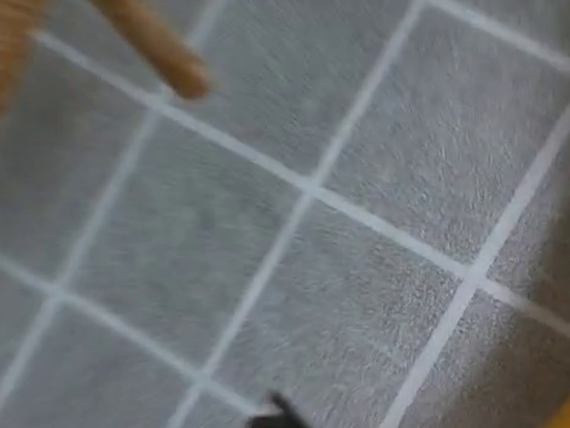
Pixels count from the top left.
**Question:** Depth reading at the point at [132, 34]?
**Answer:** 8.5 in

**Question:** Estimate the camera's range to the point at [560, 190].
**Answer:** 9.2 in

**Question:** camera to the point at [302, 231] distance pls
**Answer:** 9.5 in

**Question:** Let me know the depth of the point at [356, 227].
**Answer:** 9.4 in

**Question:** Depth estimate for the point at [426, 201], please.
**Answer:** 9.3 in

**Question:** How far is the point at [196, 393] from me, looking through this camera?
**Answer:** 9.5 in

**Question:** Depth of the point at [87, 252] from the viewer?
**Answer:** 9.7 in

